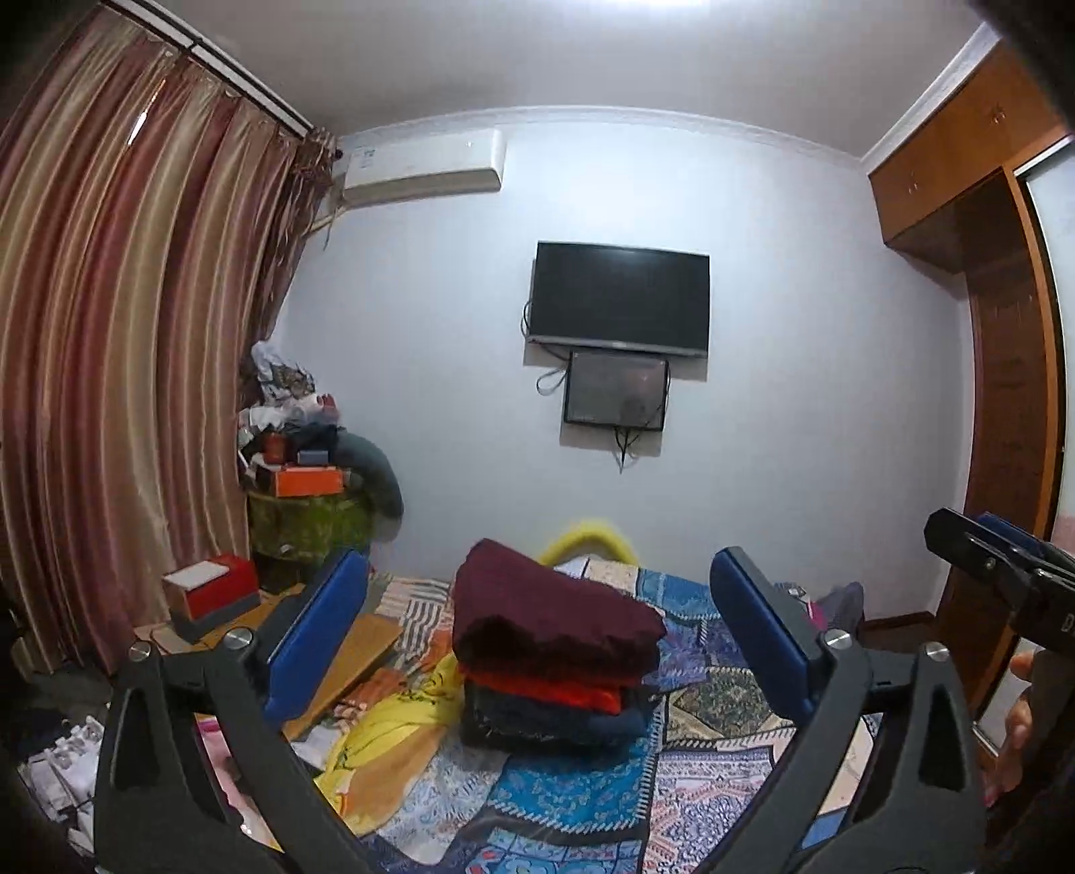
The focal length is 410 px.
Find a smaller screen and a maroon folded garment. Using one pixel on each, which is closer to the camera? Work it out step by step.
Smaller screen: pixel (617, 390), depth ≈ 159.1 cm
Maroon folded garment: pixel (550, 611), depth ≈ 47.6 cm
Depths: 47.6 < 159.1
Answer: maroon folded garment
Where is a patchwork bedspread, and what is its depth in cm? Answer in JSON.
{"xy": [705, 699], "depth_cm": 52.1}
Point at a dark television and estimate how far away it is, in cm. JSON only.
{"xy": [619, 299], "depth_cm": 157.9}
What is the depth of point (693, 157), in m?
1.547
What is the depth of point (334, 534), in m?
1.494
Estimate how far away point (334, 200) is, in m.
1.789
